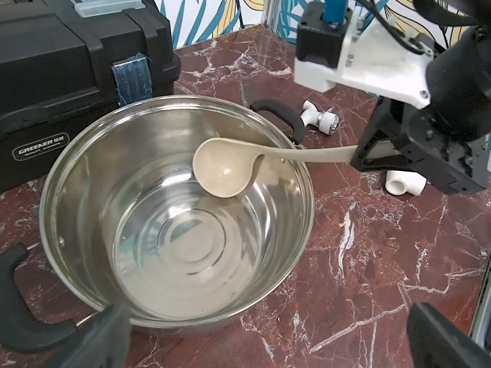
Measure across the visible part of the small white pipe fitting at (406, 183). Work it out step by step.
Real size ≈ 6.4 cm
Edges: (385, 182), (425, 185)
Size in pixels = √((425 - 385)² + (185 - 182)²) = 40 px
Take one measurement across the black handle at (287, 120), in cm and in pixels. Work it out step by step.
Real size ≈ 7.8 cm
Edges: (260, 99), (304, 134)
Size in pixels = √((304 - 260)² + (134 - 99)²) = 56 px
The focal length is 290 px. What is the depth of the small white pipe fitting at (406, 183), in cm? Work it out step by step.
Distance from the camera = focal length × real size / size in pixels = 290 × 6.4 / 40 = 46.4 cm
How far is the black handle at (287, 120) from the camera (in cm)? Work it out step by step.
Distance from the camera = focal length × real size / size in pixels = 290 × 7.8 / 56 = 40.4 cm
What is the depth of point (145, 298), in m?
0.33
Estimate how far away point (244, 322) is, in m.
0.33
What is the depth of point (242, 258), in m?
0.38
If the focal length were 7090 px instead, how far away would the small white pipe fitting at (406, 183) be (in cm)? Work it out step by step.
Distance from the camera = focal length × real size / size in pixels = 7090 × 6.4 / 40 = 1134.4 cm
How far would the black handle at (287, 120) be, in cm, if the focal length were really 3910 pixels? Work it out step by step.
Distance from the camera = focal length × real size / size in pixels = 3910 × 7.8 / 56 = 544.6 cm
